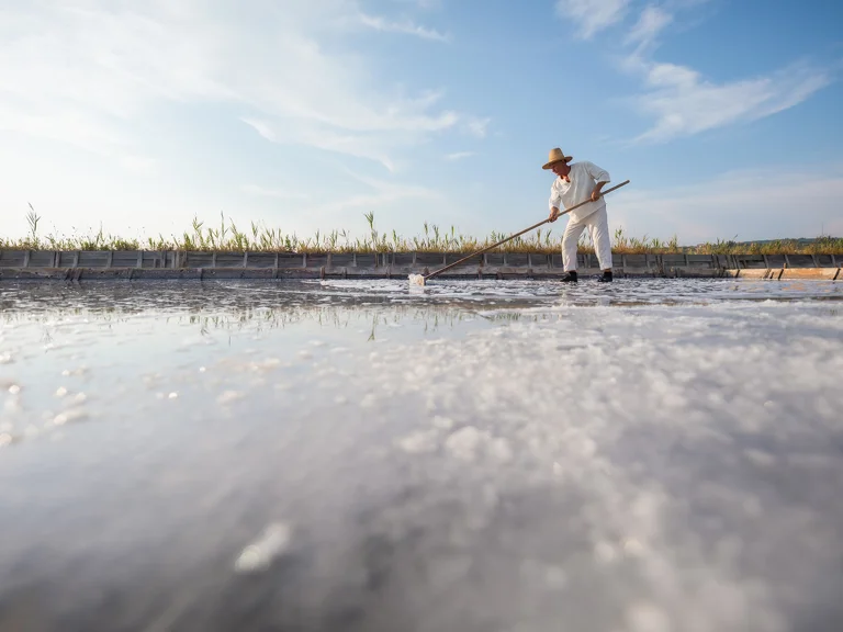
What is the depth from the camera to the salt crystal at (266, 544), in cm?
65.9
